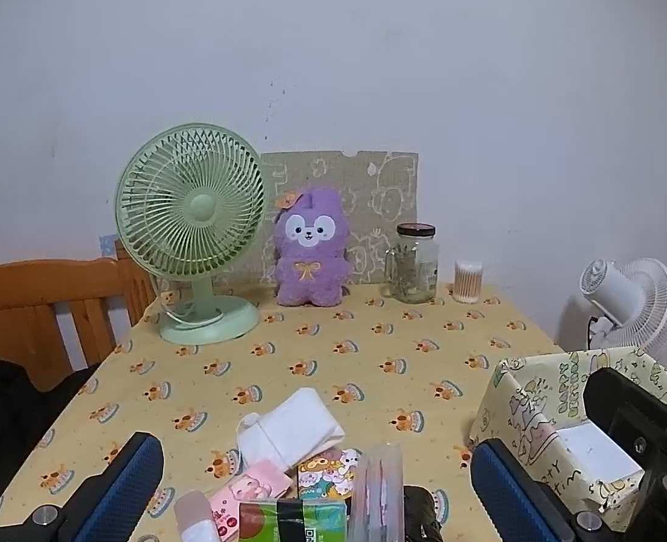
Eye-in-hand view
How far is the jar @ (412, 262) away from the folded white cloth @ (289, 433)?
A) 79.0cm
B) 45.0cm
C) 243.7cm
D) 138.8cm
B

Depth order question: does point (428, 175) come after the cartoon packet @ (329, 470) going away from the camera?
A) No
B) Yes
B

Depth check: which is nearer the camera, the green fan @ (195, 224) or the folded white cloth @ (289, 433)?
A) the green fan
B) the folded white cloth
B

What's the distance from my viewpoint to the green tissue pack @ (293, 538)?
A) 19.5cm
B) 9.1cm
A

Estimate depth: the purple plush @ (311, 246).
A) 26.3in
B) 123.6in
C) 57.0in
A

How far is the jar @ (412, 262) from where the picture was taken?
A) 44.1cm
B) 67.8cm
B

